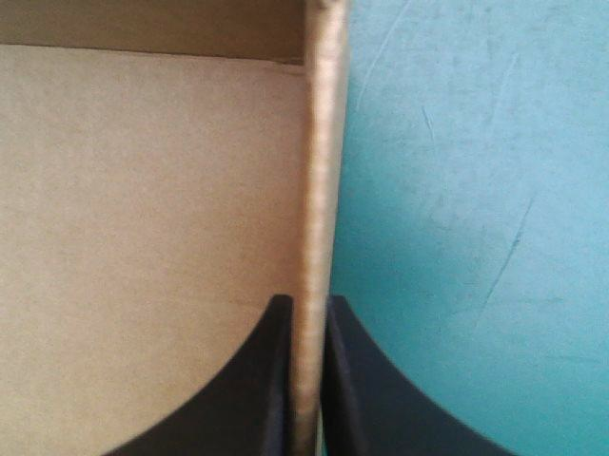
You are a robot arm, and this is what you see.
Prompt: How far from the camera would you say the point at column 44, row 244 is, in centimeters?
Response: 19.2 cm

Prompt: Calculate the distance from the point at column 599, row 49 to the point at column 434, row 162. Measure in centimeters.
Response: 6.7 cm

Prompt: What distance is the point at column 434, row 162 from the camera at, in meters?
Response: 0.175 m

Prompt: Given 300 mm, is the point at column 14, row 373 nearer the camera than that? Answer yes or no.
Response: Yes

